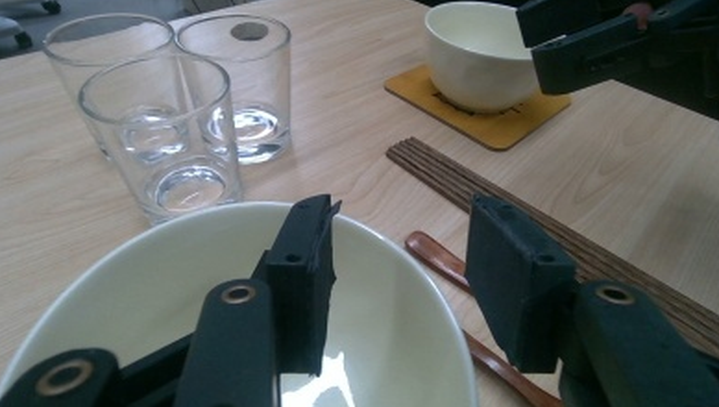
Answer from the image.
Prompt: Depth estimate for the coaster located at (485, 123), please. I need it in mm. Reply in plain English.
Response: Somewhere near 354 mm.

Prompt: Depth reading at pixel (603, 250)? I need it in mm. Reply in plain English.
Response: That's 256 mm.

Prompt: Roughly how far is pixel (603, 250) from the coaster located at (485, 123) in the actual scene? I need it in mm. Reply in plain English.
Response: They're about 148 mm apart.

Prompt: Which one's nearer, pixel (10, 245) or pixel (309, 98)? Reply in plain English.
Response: Pixel (10, 245) is closest.

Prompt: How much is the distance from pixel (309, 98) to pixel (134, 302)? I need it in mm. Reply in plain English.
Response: roughly 270 mm

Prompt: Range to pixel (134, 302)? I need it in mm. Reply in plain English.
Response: Depth: 131 mm.

